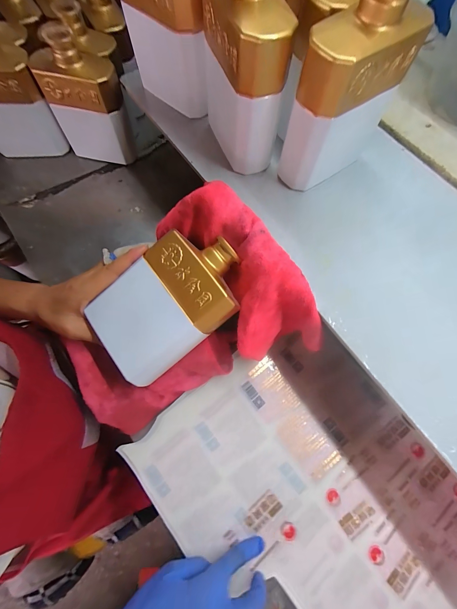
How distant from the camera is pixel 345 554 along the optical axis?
306 millimetres

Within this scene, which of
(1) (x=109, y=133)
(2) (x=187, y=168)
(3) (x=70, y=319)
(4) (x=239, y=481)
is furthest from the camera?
(2) (x=187, y=168)

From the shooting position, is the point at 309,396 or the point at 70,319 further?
the point at 309,396

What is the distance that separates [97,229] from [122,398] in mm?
286

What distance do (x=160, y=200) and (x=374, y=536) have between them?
58.0cm

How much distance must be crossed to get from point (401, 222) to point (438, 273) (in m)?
0.071

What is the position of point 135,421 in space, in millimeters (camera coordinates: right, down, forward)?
(-111, 139, 315)

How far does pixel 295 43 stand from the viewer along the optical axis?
26.9 centimetres

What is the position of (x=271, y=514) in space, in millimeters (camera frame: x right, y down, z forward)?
(51, 247, 313)

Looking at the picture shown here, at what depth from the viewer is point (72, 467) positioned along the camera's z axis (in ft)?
0.901

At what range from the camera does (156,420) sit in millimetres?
328

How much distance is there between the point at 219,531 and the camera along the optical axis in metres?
0.305

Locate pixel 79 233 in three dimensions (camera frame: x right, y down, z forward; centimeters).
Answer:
(-24.7, -11.8, 44.1)

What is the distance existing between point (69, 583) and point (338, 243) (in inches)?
29.30

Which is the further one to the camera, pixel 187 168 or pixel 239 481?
pixel 187 168

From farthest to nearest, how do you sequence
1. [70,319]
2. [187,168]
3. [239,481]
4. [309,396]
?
[187,168], [309,396], [239,481], [70,319]

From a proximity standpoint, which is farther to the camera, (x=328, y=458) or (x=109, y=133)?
(x=109, y=133)

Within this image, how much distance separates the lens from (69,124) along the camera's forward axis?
447mm

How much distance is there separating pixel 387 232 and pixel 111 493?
21.54 inches

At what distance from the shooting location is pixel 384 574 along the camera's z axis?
301 mm

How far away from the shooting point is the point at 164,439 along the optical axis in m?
0.328

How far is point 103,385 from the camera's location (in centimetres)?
30.5

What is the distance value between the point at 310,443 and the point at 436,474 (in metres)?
0.157
